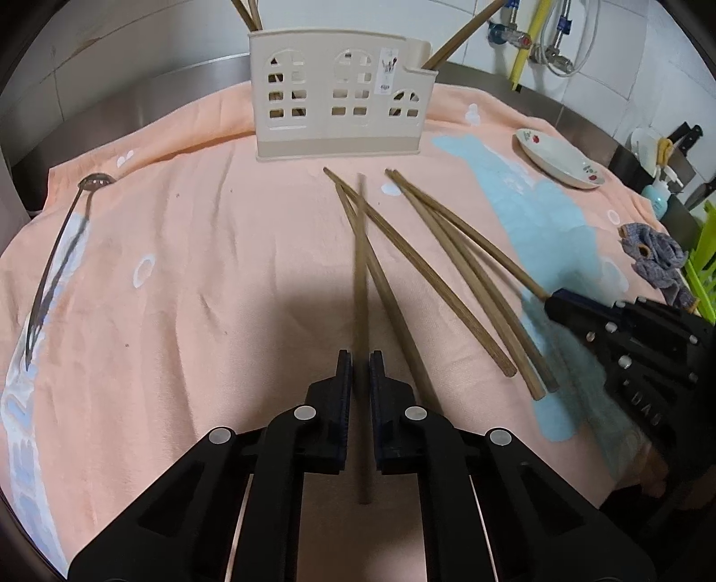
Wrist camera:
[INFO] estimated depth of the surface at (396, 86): 22.0 cm
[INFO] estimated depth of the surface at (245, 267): 16.7 cm
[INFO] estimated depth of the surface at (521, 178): 30.5 cm
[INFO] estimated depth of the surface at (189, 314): 14.1 cm
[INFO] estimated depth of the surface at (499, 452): 5.8 cm
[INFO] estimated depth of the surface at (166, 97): 22.0 cm
